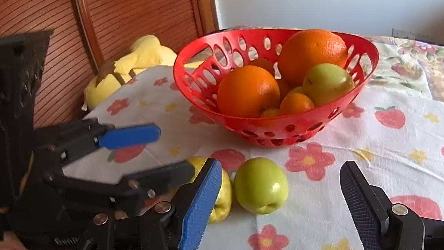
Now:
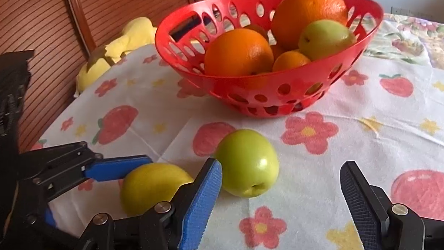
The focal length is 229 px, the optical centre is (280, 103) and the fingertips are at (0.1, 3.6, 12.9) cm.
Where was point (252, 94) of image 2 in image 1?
[261, 130]
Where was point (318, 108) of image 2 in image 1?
[318, 139]
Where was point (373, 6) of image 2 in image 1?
[370, 47]
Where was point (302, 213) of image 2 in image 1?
[302, 231]
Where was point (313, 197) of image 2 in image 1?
[311, 218]
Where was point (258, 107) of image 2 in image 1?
[266, 139]
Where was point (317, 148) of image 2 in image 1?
[316, 176]
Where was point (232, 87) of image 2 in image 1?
[244, 124]
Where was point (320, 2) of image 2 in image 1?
[323, 43]
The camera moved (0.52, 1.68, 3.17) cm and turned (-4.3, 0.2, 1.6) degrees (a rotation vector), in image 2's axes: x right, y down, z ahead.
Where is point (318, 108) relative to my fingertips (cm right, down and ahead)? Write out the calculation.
Match in image 1: (318, 139)
Lens distortion: too large to triangulate
Depth ≈ 25.1 cm
Right of the camera = (x - centre x) × depth / focal length = (318 - 280) × 25.1 / 229 = 4.2 cm
Down from the camera = (y - centre y) × depth / focal length = (108 - 103) × 25.1 / 229 = 0.5 cm
Offset = (right, down, depth) - fingertips = (4.2, 0.5, 25.1) - (0.1, 3.6, 12.9) = (4.1, -3.1, 12.2) cm
Would closing now pinch that exact spot? no
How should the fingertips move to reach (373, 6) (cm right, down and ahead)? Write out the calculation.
Match in image 1: (370, 47)
Lens distortion: too large to triangulate
Depth ≈ 22.2 cm
Right of the camera ≈ 10.2 cm
Down from the camera ≈ -10.7 cm
Offset = (right, down, depth) - fingertips = (10.2, -10.7, 22.2) - (0.1, 3.6, 12.9) = (10.1, -14.3, 9.3) cm
Would closing now pinch that exact spot? no
